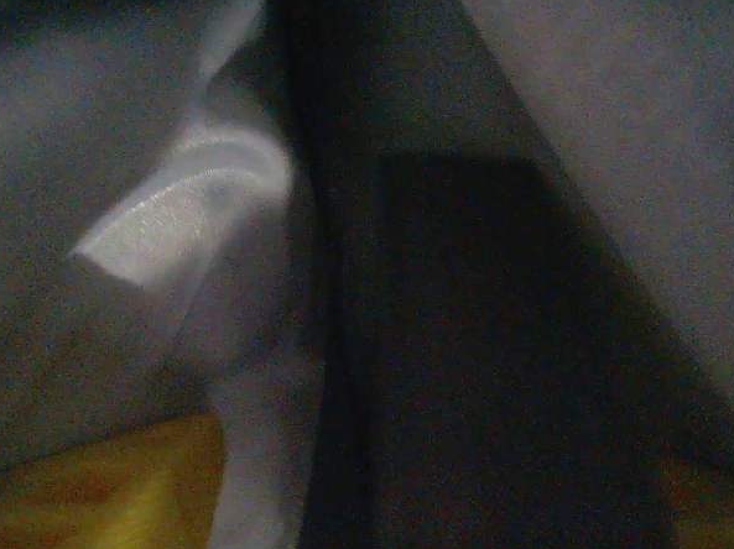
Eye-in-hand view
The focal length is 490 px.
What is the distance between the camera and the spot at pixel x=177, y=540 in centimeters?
7.4
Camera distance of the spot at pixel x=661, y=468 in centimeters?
7.0
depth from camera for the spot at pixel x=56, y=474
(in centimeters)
6.9
